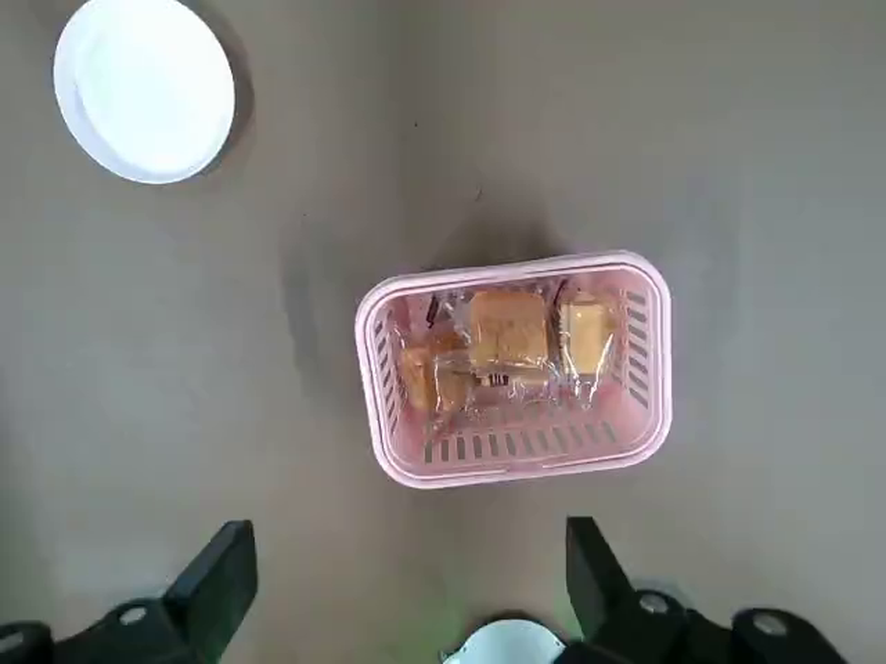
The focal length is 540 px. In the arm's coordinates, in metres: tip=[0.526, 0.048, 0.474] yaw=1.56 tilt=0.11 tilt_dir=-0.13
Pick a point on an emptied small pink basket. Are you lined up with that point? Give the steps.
Emptied small pink basket: at (536, 441)
Spot straight below the gripper: (444, 290)
Error right in the image ≈ 0.093 m
Error up in the image ≈ -0.137 m
Image right, in the arm's axes = (cos(yaw), sin(yaw)) = (cos(1.56), sin(1.56)) = (0.011, 1.000)
Image up, in the arm's axes = (-sin(yaw), cos(yaw)) = (-1.000, 0.011)
Move = error right × image right + error up × image up = 0.093 × (0.011, 1.000) + (-0.137) × (-1.000, 0.011) = (0.138, 0.091) m
Target = tip + move = (0.526, 0.048) + (0.138, 0.091) = (0.664, 0.139) m
Length of the move = √(0.138² + 0.091²) = 0.165 m
Lined up (within 0.02 m)? 0.165 ≥ 0.02, so no
